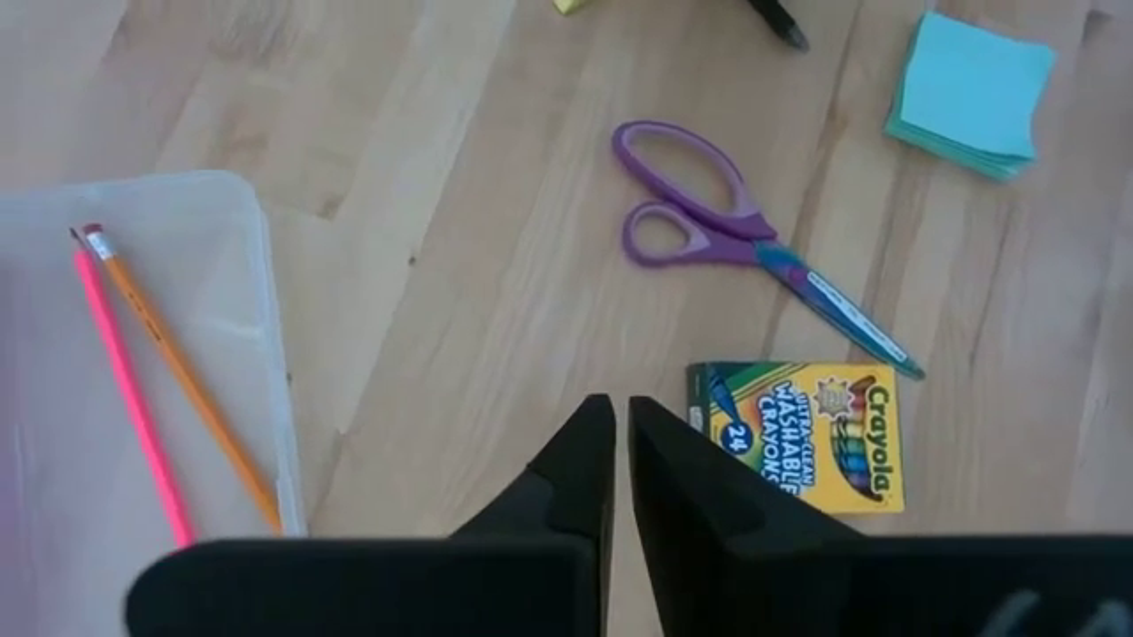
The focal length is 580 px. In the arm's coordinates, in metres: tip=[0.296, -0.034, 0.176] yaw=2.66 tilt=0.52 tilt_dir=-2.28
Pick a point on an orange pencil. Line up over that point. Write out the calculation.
Orange pencil: pixel (128, 285)
Where the gripper would land: (548, 420)
Offset right in the picture ≈ -0.202 m
Offset up in the picture ≈ 0.065 m
Picture right, in the arm's axes = (cos(yaw), sin(yaw)) = (cos(2.66), sin(2.66)) = (-0.886, 0.463)
Picture up, in the arm's axes = (-sin(yaw), cos(yaw)) = (-0.463, -0.886)
Move = offset right × picture right + offset up × picture up = -0.202 × (-0.886, 0.463) + 0.065 × (-0.463, -0.886) = (0.149, -0.151) m
Goal = tip + move = (0.296, -0.034) + (0.149, -0.151) = (0.445, -0.185) m
Length of the move = √(0.149² + (-0.151)²) = 0.212 m
Lined up to begin with (within 0.02 m)? 0.212 ≥ 0.02, so no
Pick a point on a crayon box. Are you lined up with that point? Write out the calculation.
Crayon box: pixel (801, 416)
Where the gripper would land: (548, 420)
Offset right in the picture ≈ 0.119 m
Offset up in the picture ≈ 0.001 m
Picture right, in the arm's axes = (cos(yaw), sin(yaw)) = (cos(2.66), sin(2.66)) = (-0.886, 0.463)
Picture up, in the arm's axes = (-sin(yaw), cos(yaw)) = (-0.463, -0.886)
Move = offset right × picture right + offset up × picture up = 0.119 × (-0.886, 0.463) + 0.001 × (-0.463, -0.886) = (-0.106, 0.054) m
Goal = tip + move = (0.296, -0.034) + (-0.106, 0.054) = (0.190, 0.020) m
Length of the move = √((-0.106)² + 0.054²) = 0.119 m
Lined up (within 0.02 m)? 0.119 ≥ 0.02, so no
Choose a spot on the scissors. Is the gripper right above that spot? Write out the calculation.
Scissors: pixel (730, 236)
Where the gripper would land: (548, 420)
Offset right in the picture ≈ 0.096 m
Offset up in the picture ≈ 0.095 m
Picture right, in the arm's axes = (cos(yaw), sin(yaw)) = (cos(2.66), sin(2.66)) = (-0.886, 0.463)
Picture up, in the arm's axes = (-sin(yaw), cos(yaw)) = (-0.463, -0.886)
Move = offset right × picture right + offset up × picture up = 0.096 × (-0.886, 0.463) + 0.095 × (-0.463, -0.886) = (-0.129, -0.040) m
Goal = tip + move = (0.296, -0.034) + (-0.129, -0.040) = (0.167, -0.074) m
Length of the move = √((-0.129)² + (-0.040)²) = 0.135 m
Lined up (within 0.02 m)? 0.135 ≥ 0.02, so no
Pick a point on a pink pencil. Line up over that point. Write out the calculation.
Pink pencil: pixel (84, 262)
Where the gripper would land: (548, 420)
Offset right in the picture ≈ -0.224 m
Offset up in the picture ≈ 0.076 m
Picture right, in the arm's axes = (cos(yaw), sin(yaw)) = (cos(2.66), sin(2.66)) = (-0.886, 0.463)
Picture up, in the arm's axes = (-sin(yaw), cos(yaw)) = (-0.463, -0.886)
Move = offset right × picture right + offset up × picture up = -0.224 × (-0.886, 0.463) + 0.076 × (-0.463, -0.886) = (0.163, -0.171) m
Goal = tip + move = (0.296, -0.034) + (0.163, -0.171) = (0.459, -0.205) m
Length of the move = √(0.163² + (-0.171)²) = 0.236 m
Lined up to begin with (within 0.02 m)? 0.236 ≥ 0.02, so no
